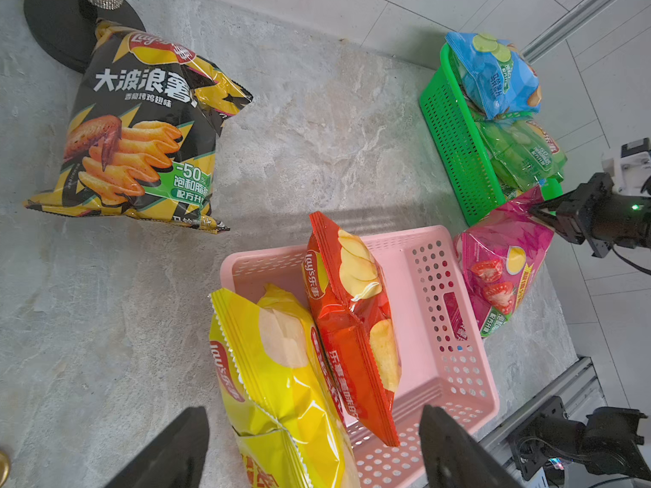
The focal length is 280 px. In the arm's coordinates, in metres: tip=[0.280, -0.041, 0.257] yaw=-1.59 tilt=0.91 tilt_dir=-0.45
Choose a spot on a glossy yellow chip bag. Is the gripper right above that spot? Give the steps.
Glossy yellow chip bag: at (280, 396)
Spot straight below the gripper: (251, 394)
Error right in the picture: about 0.015 m
Error up in the picture: about -0.002 m
Picture right, in the arm's axes = (cos(yaw), sin(yaw)) = (cos(-1.59), sin(-1.59)) = (-0.019, -1.000)
Picture up, in the arm's axes = (-sin(yaw), cos(yaw)) = (1.000, -0.019)
Move = error right * picture right + error up * picture up = 0.015 * (-0.019, -1.000) + (-0.002) * (1.000, -0.019) = (-0.002, -0.015) m
Goal = tip + move = (0.280, -0.041) + (-0.002, -0.015) = (0.278, -0.056) m
Distance to move = sqrt((-0.002)^2 + (-0.015)^2) = 0.015 m
Lined up (within 0.02 m)? 0.015 < 0.02, so yes
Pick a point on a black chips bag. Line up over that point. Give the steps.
Black chips bag: at (155, 99)
Spot straight below the gripper: (251, 394)
Error right in the picture: about -0.082 m
Error up in the picture: about 0.226 m
Picture right, in the arm's axes = (cos(yaw), sin(yaw)) = (cos(-1.59), sin(-1.59)) = (-0.019, -1.000)
Picture up, in the arm's axes = (-sin(yaw), cos(yaw)) = (1.000, -0.019)
Move = error right * picture right + error up * picture up = -0.082 * (-0.019, -1.000) + 0.226 * (1.000, -0.019) = (0.228, 0.078) m
Goal = tip + move = (0.280, -0.041) + (0.228, 0.078) = (0.508, 0.037) m
Distance to move = sqrt(0.228^2 + 0.078^2) = 0.241 m
Lined up before moving (within 0.02 m)? 0.241 >= 0.02, so no
